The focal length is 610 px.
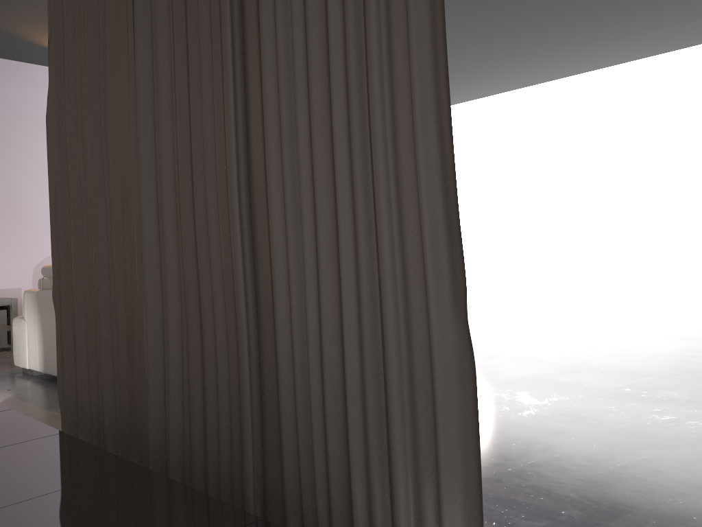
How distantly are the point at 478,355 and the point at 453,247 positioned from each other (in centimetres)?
379

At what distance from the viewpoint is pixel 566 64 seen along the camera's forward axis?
7.42 metres

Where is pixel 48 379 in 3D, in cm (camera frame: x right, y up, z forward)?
(-227, -109, 455)

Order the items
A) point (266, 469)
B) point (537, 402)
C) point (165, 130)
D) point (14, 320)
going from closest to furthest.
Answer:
point (266, 469)
point (165, 130)
point (537, 402)
point (14, 320)

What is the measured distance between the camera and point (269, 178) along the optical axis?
144cm

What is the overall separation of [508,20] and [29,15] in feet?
14.2

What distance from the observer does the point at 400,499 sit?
1.16 m

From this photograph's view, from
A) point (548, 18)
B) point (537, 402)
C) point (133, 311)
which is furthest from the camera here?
point (548, 18)

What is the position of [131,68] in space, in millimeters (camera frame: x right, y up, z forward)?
(-693, 518, 1916)

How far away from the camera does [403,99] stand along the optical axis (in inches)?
45.9

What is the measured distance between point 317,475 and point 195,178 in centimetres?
85

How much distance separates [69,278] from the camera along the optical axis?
2309mm

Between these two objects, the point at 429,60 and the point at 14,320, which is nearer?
the point at 429,60

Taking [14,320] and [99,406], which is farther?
[14,320]

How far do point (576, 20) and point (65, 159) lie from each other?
206 inches

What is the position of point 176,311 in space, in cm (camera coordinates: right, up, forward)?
(-51, -23, 178)

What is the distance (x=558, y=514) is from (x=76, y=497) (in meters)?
1.37

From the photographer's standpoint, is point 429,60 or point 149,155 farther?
point 149,155

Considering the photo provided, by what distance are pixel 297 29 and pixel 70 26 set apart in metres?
1.34

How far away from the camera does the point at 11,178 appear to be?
6.24 m

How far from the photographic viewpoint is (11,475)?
5.14 feet

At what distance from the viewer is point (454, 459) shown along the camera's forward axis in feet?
3.57

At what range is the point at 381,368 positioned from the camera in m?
1.24
